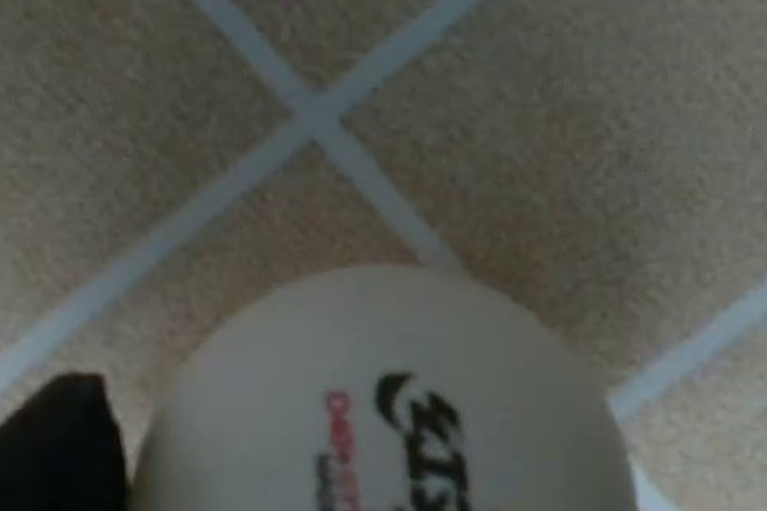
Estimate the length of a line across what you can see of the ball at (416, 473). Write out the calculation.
True span ~ 3.7 cm
Edge pixels: (136, 473), (630, 473)
Apparent span = 630 - 136 = 494 px
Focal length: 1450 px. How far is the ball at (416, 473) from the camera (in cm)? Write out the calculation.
Distance = focal length * true span / apparent span = 1450 * 3.7 / 494 = 10.9 cm
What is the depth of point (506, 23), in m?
0.13
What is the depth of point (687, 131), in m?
0.13
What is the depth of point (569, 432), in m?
0.11
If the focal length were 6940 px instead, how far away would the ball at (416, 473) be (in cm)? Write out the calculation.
Distance = focal length * true span / apparent span = 6940 * 3.7 / 494 = 52.0 cm
